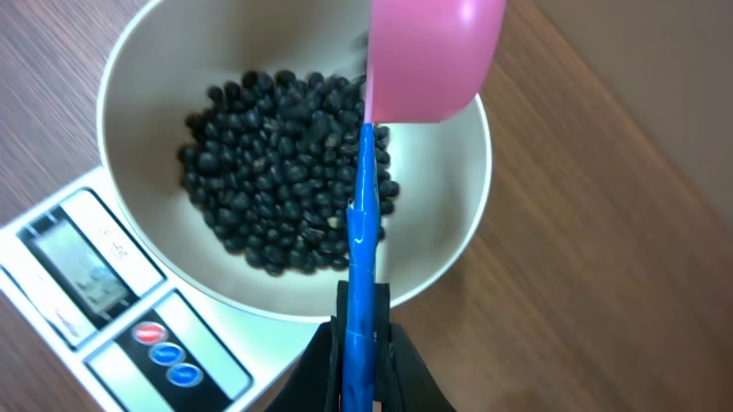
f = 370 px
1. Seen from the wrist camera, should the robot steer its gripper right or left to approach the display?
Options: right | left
left
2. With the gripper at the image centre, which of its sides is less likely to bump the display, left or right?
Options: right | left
right
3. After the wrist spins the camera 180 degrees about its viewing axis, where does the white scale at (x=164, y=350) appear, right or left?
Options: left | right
right
